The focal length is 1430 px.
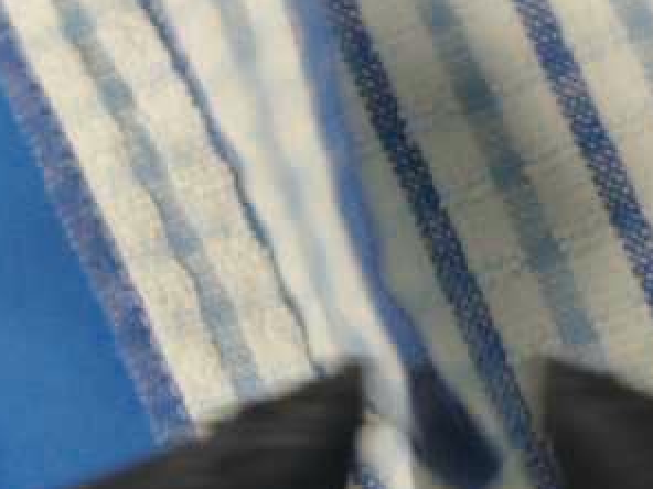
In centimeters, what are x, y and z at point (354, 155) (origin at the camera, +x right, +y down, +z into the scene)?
(0.4, -1.4, 22.7)

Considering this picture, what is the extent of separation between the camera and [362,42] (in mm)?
227

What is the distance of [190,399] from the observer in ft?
0.782

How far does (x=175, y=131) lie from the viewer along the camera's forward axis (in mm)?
235

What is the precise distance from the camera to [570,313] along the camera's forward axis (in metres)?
0.218

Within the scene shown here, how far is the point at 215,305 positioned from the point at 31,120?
0.044 meters

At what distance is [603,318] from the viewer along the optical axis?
217mm

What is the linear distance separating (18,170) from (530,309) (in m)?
0.090

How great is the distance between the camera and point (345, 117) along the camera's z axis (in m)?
0.228

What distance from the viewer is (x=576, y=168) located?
21.9cm

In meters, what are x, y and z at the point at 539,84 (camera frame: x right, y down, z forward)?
(0.033, -0.025, 0.221)

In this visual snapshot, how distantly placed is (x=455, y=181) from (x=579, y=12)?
32 mm

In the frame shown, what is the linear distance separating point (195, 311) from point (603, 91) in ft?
0.245

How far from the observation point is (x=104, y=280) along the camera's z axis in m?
0.239

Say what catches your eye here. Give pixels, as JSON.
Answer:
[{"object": "towel", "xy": [455, 443]}]
